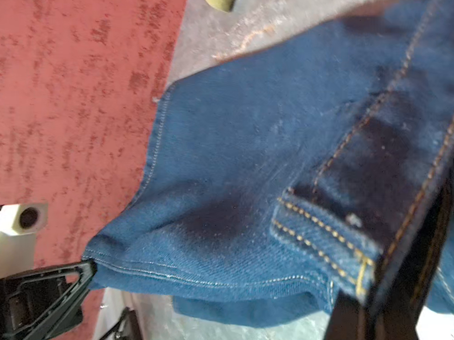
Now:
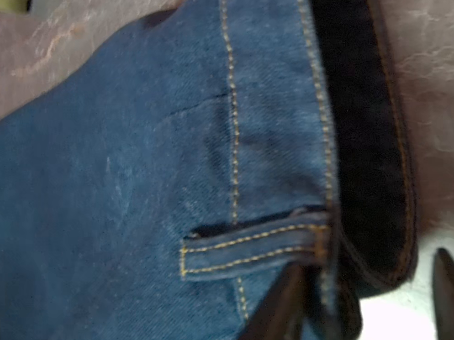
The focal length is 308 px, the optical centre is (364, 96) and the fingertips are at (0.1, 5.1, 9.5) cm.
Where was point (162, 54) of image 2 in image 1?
[358, 55]
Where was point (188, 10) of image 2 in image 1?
[391, 30]
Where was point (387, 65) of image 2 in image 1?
out of view
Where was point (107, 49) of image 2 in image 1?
[307, 38]
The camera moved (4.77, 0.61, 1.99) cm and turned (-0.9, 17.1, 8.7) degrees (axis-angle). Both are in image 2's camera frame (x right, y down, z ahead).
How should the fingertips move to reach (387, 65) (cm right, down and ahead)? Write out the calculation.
Match in image 1: out of view, so can't triangulate
Estimated depth ≈ 13.6 cm
Right of the camera = (x - centre x) · depth / focal length = (387 - 364) · 13.6 / 308 = 1.0 cm
Down from the camera = (y - centre y) · depth / focal length = (65 - 96) · 13.6 / 308 = -1.4 cm
Offset = (right, down, depth) - fingertips = (1.0, -1.4, 13.6) - (0.1, 5.1, 9.5) = (0.9, -6.5, 4.1) cm
If I closed now, would that point be between the fingertips? no
